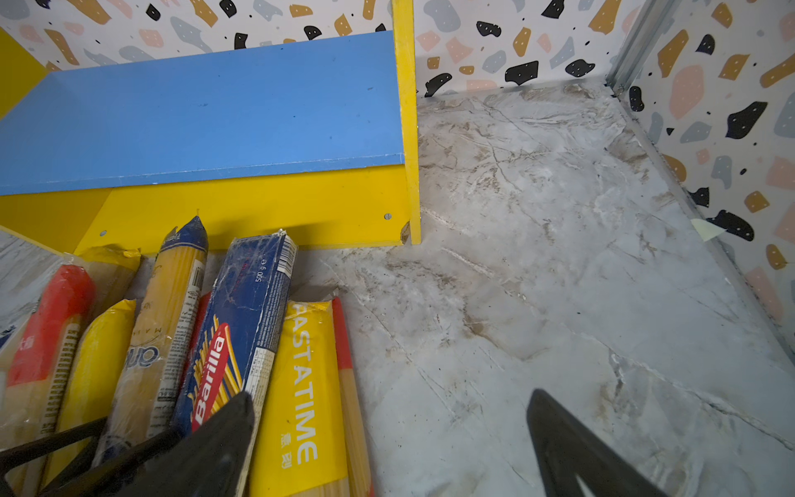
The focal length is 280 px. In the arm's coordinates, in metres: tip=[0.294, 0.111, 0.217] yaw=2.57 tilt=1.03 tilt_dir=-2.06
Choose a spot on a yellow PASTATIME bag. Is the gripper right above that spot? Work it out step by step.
Yellow PASTATIME bag: at (299, 447)
Where the gripper would land: (418, 422)
Gap right in the picture ≈ -0.091 m
Gap up in the picture ≈ -0.016 m
Picture right, in the arm's axes = (cos(yaw), sin(yaw)) = (cos(2.57), sin(2.57)) = (-0.841, 0.541)
Picture up, in the arm's axes = (-sin(yaw), cos(yaw)) = (-0.541, -0.841)
Move = gap right × picture right + gap up × picture up = -0.091 × (-0.841, 0.541) + (-0.016) × (-0.541, -0.841) = (0.085, -0.036) m
New position = tip + move = (0.294, 0.111) + (0.085, -0.036) = (0.379, 0.075) m
Distance to move = √(0.085² + (-0.036)²) = 0.092 m
Lined up (within 0.02 m)? 0.092 ≥ 0.02, so no
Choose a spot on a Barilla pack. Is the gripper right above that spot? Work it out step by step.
Barilla pack: at (230, 366)
Where the gripper would land: (418, 422)
Gap right in the picture ≈ -0.145 m
Gap up in the picture ≈ 0.036 m
Picture right, in the arm's axes = (cos(yaw), sin(yaw)) = (cos(2.57), sin(2.57)) = (-0.841, 0.541)
Picture up, in the arm's axes = (-sin(yaw), cos(yaw)) = (-0.541, -0.841)
Move = gap right × picture right + gap up × picture up = -0.145 × (-0.841, 0.541) + 0.036 × (-0.541, -0.841) = (0.102, -0.109) m
New position = tip + move = (0.294, 0.111) + (0.102, -0.109) = (0.396, 0.002) m
Distance to move = √(0.102² + (-0.109)²) = 0.149 m
Lined up (within 0.02 m)? 0.149 ≥ 0.02, so no
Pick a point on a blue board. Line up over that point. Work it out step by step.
Blue board: at (294, 107)
Where the gripper would land: (418, 422)
Gap right in the picture ≈ -0.100 m
Gap up in the picture ≈ 0.251 m
Picture right, in the arm's axes = (cos(yaw), sin(yaw)) = (cos(2.57), sin(2.57)) = (-0.841, 0.541)
Picture up, in the arm's axes = (-sin(yaw), cos(yaw)) = (-0.541, -0.841)
Move = gap right × picture right + gap up × picture up = -0.100 × (-0.841, 0.541) + 0.251 × (-0.541, -0.841) = (-0.052, -0.265) m
New position = tip + move = (0.294, 0.111) + (-0.052, -0.265) = (0.242, -0.154) m
Distance to move = √((-0.052)² + (-0.265)²) = 0.270 m
Already lined up (within 0.02 m)? 0.270 ≥ 0.02, so no
